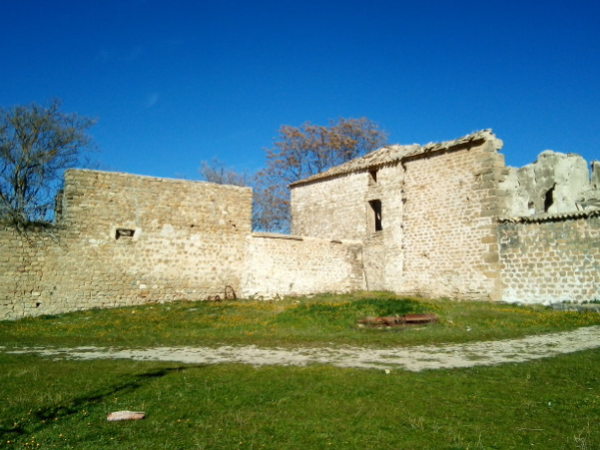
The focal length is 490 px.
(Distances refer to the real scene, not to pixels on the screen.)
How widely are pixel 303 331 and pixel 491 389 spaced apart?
690 centimetres

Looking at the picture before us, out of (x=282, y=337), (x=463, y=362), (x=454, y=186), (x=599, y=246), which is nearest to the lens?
(x=463, y=362)

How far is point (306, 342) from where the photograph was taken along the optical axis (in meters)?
10.8

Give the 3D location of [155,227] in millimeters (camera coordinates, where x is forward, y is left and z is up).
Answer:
(18157, 5259, -124)

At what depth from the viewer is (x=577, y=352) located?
330 inches

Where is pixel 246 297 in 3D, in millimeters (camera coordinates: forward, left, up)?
(19744, 2153, -2945)

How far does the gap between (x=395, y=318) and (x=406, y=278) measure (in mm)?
8031

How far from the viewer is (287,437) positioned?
14.8ft

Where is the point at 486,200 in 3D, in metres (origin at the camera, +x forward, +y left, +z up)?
(17.75, -6.88, 0.91)

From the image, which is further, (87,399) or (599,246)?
(599,246)

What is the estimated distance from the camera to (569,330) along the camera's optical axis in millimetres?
11601

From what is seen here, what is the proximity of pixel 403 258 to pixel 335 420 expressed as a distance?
1654cm

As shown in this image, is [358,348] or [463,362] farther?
[358,348]

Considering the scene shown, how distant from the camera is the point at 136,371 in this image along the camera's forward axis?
7.52 metres

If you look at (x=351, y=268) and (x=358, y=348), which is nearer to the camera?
(x=358, y=348)

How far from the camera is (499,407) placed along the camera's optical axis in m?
5.25

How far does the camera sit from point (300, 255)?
21.0 m

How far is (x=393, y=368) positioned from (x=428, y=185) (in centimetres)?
1374

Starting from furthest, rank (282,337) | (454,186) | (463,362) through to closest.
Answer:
(454,186) → (282,337) → (463,362)

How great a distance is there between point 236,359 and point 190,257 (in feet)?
35.0

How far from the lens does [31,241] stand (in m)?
15.9

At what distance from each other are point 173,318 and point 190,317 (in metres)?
0.50

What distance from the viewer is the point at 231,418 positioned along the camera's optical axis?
5.06 metres
